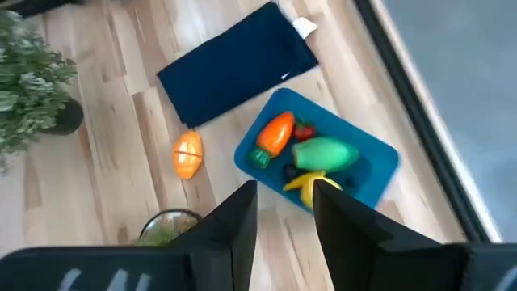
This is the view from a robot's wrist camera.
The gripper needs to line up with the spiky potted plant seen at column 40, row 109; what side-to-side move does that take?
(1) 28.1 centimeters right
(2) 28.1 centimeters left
(2)
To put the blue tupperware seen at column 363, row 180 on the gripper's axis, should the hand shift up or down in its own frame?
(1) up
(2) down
(2)
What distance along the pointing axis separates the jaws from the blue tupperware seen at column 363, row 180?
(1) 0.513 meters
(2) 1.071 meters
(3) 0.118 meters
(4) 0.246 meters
(4)
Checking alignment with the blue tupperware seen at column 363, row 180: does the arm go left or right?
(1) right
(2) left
(1)
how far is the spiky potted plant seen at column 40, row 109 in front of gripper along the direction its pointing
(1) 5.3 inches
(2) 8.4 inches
(2)
